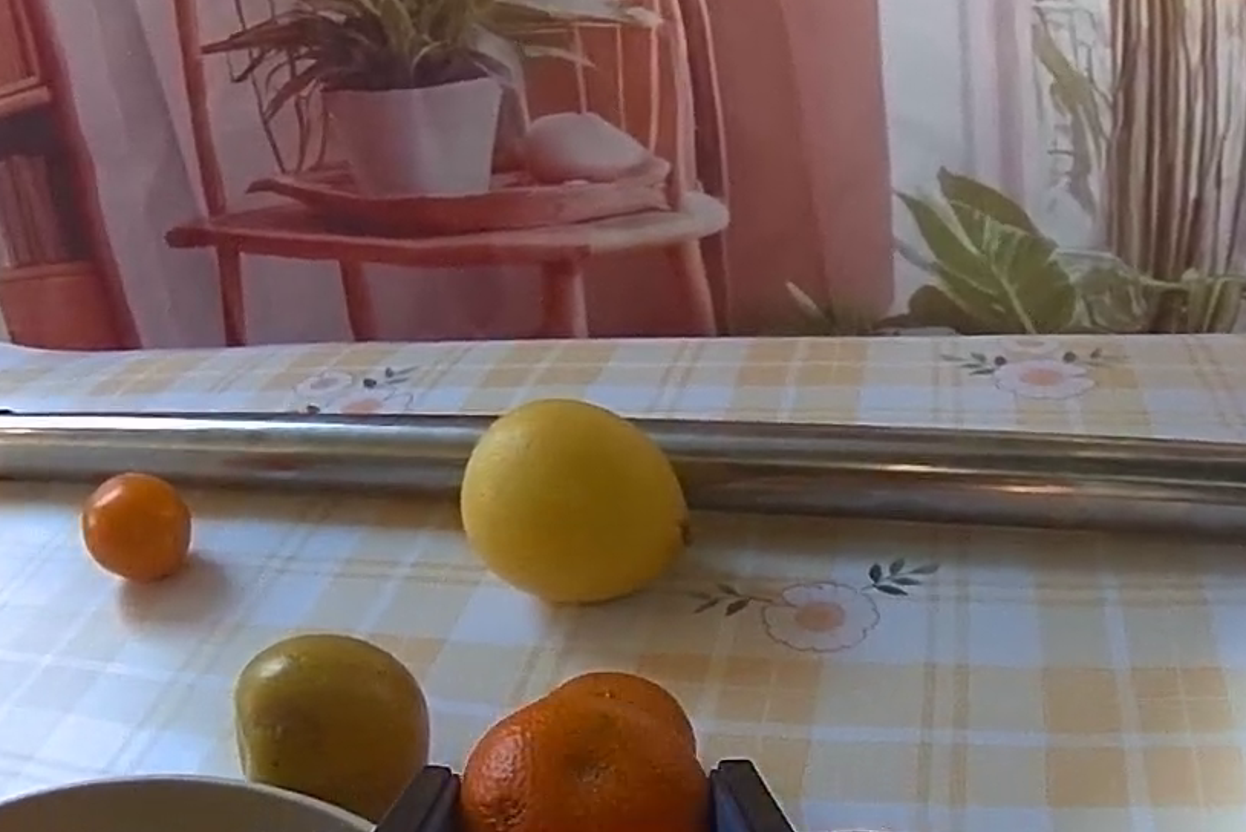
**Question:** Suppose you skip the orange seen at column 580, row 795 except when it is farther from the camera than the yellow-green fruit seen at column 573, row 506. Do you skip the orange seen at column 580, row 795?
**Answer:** yes

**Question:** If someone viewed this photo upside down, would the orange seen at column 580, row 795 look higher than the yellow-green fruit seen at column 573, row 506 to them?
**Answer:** yes

